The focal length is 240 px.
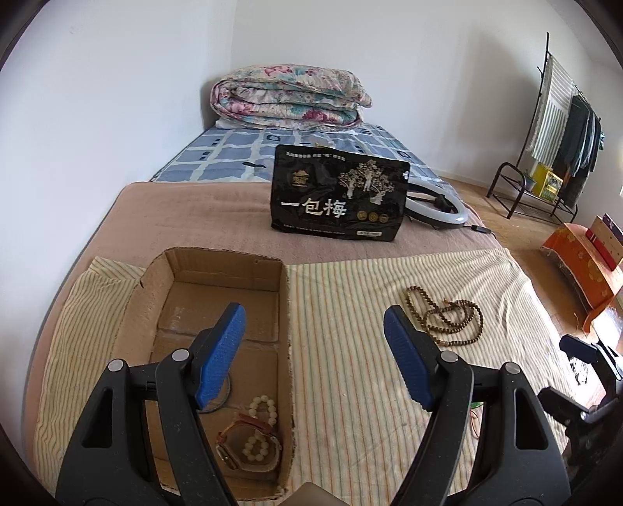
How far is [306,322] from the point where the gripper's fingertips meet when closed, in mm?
173

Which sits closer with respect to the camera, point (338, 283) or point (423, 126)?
point (338, 283)

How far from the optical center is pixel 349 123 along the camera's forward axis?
104.5 cm

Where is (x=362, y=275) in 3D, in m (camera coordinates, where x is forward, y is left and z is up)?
(0.362, -0.076, -0.047)

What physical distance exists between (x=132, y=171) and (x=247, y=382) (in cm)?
59.1

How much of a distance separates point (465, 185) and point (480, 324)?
6.253 feet

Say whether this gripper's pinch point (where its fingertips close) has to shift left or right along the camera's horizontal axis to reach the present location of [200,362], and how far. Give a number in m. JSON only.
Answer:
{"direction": "left", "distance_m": 0.038}

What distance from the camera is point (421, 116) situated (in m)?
1.43

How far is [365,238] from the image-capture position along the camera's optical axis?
440mm

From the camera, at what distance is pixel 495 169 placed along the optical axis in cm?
168.7

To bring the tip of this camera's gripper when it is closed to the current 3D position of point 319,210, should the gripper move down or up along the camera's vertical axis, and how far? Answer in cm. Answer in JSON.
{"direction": "up", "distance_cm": 9.4}

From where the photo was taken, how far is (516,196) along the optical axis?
1.74 meters

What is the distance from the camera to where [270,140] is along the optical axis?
34.31 inches

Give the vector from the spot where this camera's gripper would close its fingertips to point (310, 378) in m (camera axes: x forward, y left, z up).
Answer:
(0.104, 0.002, -0.112)

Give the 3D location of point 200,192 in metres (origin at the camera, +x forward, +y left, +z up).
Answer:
(0.489, 0.252, 0.118)

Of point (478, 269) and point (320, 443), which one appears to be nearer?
point (320, 443)

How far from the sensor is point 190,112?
77.4 centimetres

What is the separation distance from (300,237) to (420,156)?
165.0cm

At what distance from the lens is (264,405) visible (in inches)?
7.87

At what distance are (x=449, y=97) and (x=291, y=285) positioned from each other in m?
1.84

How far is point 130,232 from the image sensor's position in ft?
1.19

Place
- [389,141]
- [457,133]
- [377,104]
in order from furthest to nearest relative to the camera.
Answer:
1. [457,133]
2. [377,104]
3. [389,141]

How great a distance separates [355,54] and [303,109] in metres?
0.68

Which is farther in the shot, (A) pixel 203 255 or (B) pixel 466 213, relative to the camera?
(B) pixel 466 213

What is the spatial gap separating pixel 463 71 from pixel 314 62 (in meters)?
1.12

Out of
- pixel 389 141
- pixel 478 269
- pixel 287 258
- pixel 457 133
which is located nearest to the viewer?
pixel 287 258

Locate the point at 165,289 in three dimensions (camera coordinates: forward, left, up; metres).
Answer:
(0.271, 0.194, -0.058)
